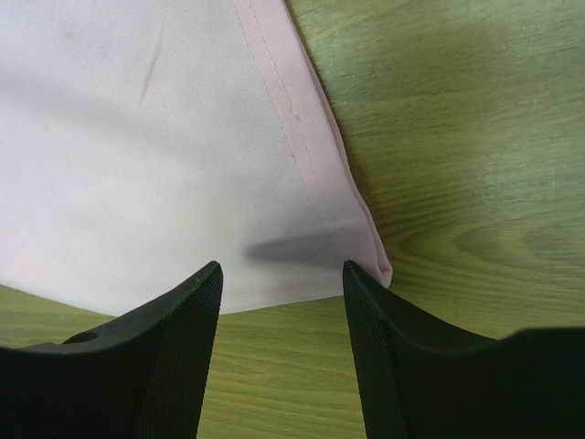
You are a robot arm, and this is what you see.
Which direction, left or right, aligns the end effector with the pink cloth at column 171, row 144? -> left
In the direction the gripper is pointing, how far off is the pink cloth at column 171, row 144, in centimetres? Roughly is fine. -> 5
